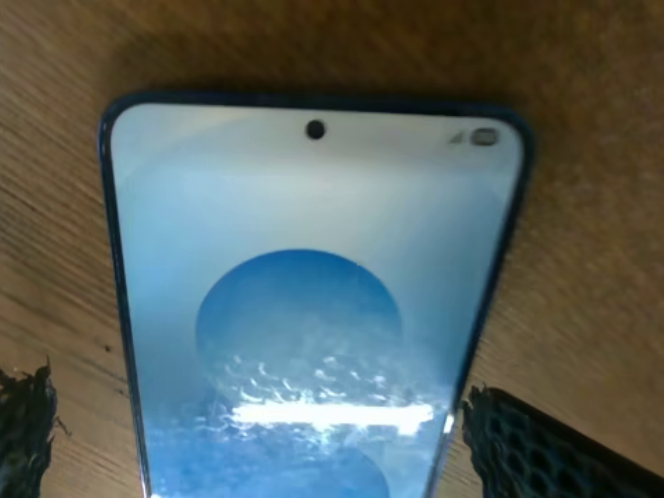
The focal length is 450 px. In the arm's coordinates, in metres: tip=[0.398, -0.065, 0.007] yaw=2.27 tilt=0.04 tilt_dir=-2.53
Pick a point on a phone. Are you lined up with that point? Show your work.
Phone: pixel (313, 212)
Where the gripper would land: (265, 365)
Offset right in the image ~ 0.009 m
Offset up in the image ~ 0.039 m
Image right, in the arm's axes = (cos(yaw), sin(yaw)) = (cos(2.27), sin(2.27)) = (-0.644, 0.765)
Image up, in the arm's axes = (-sin(yaw), cos(yaw)) = (-0.765, -0.644)
Move = offset right * image right + offset up * image up = 0.009 * (-0.644, 0.765) + 0.039 * (-0.765, -0.644) = (-0.036, -0.018) m
Target = tip + move = (0.398, -0.065) + (-0.036, -0.018) = (0.362, -0.083) m
Length of the move = sqrt((-0.036)**2 + (-0.018)**2) = 0.040 m
Lined up (within 0.02 m)? 0.040 >= 0.02, so no
